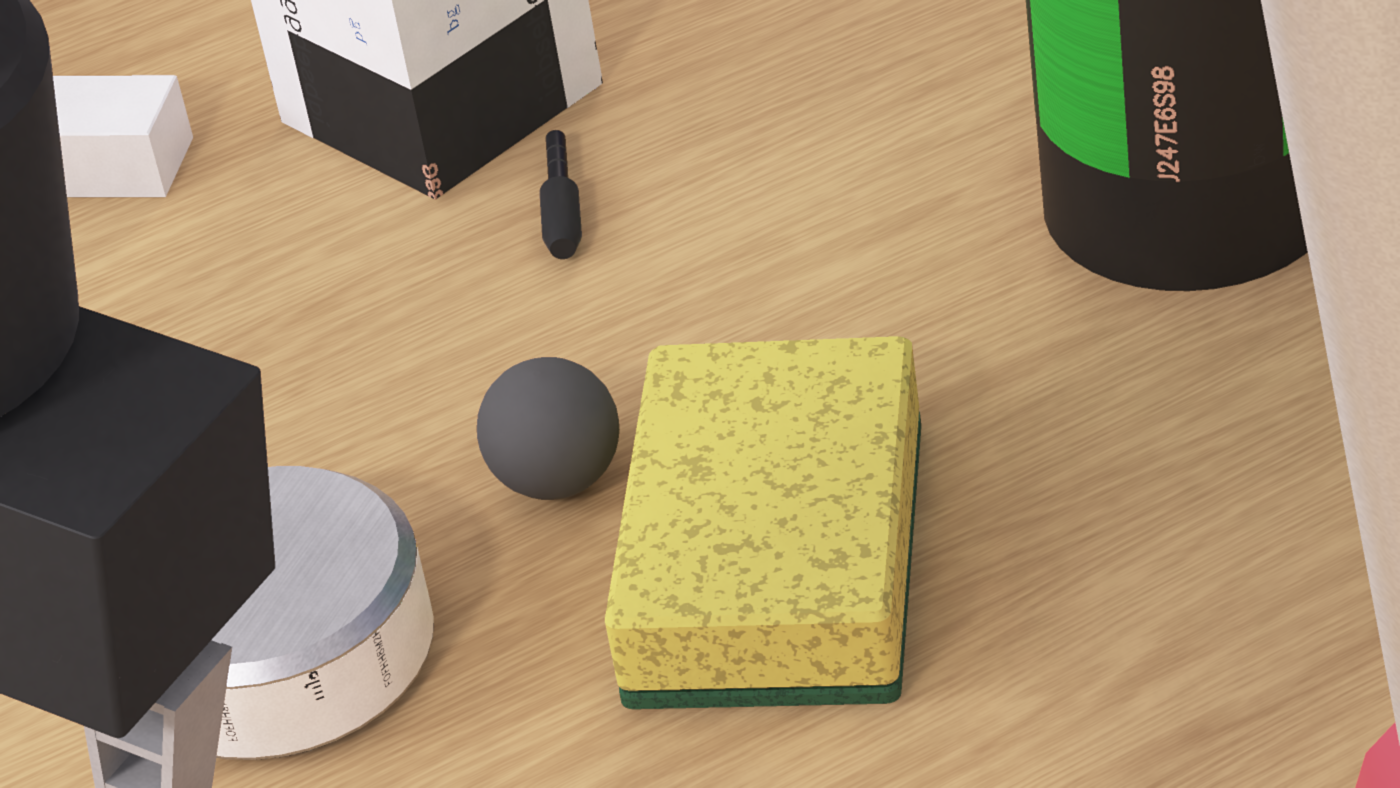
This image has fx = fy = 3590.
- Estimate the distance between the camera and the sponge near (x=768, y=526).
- 938 mm.
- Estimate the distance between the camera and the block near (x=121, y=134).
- 1129 mm.
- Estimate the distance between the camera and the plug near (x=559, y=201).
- 1094 mm.
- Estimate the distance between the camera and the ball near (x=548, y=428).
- 980 mm.
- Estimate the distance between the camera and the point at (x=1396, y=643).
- 620 mm.
